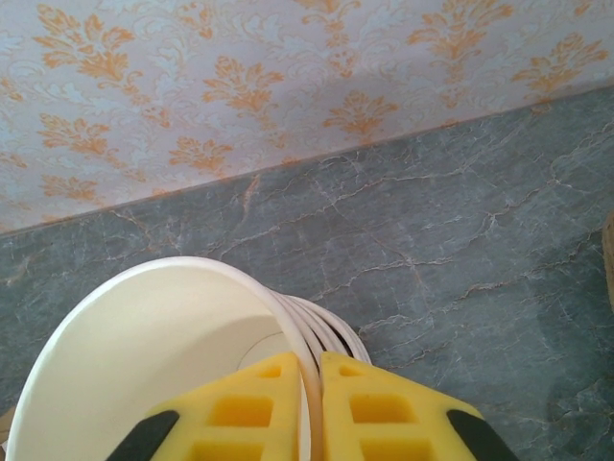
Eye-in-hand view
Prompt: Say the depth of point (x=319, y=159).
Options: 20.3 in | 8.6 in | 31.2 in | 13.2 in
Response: 13.2 in

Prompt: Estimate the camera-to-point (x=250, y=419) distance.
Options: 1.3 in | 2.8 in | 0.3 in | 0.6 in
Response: 2.8 in

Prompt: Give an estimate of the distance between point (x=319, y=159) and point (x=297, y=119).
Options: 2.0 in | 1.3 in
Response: 2.0 in

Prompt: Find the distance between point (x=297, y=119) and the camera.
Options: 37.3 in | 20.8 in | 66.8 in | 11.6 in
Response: 11.6 in

